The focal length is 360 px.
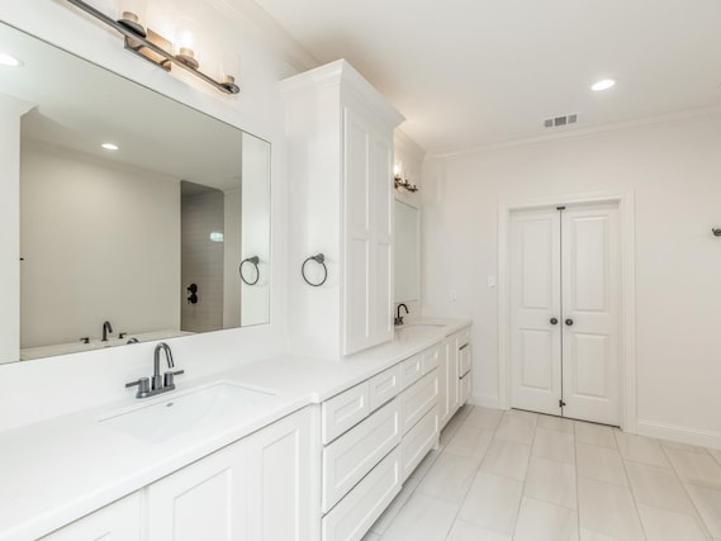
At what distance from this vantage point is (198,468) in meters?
1.00

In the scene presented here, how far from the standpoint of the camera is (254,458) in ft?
3.89

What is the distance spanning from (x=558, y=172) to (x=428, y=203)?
4.15ft

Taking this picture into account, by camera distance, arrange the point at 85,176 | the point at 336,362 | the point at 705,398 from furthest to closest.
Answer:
1. the point at 705,398
2. the point at 336,362
3. the point at 85,176

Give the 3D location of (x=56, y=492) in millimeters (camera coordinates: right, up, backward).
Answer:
(-661, -481, -774)

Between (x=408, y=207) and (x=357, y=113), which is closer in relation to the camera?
(x=357, y=113)

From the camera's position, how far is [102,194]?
4.46ft

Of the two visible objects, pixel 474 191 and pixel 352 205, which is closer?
pixel 352 205

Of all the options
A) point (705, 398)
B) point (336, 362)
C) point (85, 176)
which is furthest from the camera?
point (705, 398)

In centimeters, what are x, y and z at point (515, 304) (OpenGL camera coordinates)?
(157, -35, -370)

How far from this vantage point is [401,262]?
11.7 feet

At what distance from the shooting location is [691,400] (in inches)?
117

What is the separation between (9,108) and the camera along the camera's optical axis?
1.10 m

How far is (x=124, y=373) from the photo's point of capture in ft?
4.45

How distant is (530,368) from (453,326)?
1.08 metres

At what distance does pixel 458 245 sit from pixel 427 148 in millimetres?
1077

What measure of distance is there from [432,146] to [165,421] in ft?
11.2

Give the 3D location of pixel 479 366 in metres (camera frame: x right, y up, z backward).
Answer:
(1.24, -1.00, -3.79)

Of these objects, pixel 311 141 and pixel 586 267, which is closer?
pixel 311 141

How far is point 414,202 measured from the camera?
3864mm

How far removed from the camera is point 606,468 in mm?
2592

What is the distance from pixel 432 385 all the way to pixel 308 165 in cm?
178

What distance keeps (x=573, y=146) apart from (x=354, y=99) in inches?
94.4
